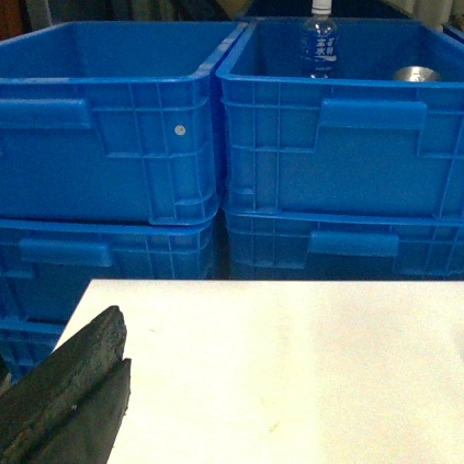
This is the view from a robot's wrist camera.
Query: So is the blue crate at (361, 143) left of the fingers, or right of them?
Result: Right, I think.
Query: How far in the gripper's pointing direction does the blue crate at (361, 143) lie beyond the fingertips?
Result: 14.2in ahead.
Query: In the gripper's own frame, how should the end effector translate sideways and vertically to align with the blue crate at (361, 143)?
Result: You'd move 3.5in to the right and 4.2in down.
